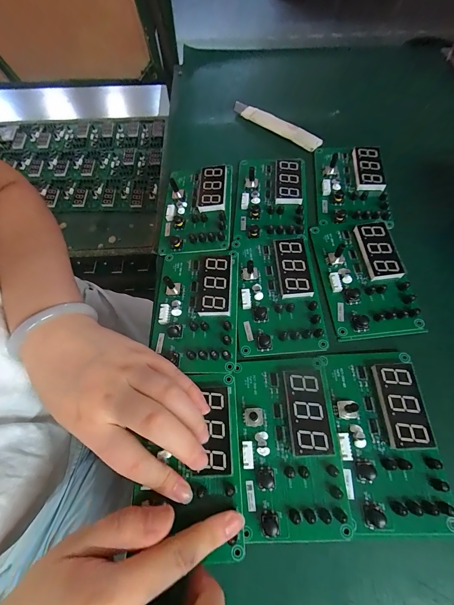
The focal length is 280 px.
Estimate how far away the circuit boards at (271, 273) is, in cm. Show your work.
Endpoints: (152, 322), (424, 322)
True size ≈ 27.1 cm
Size in pixels = 424 − 152 = 272 px
Distance = focal length × true size ÷ size in pixels = 280 × 27.1 ÷ 272 = 27.9 cm
